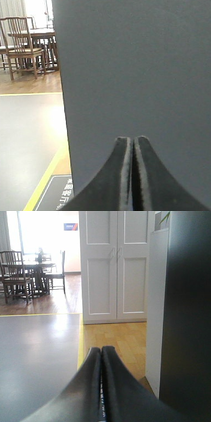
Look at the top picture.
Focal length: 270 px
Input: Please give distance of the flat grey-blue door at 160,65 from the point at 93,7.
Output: 0.155m.
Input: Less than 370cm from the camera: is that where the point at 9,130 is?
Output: Yes.
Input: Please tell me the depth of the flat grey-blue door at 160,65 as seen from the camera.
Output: 0.480m.
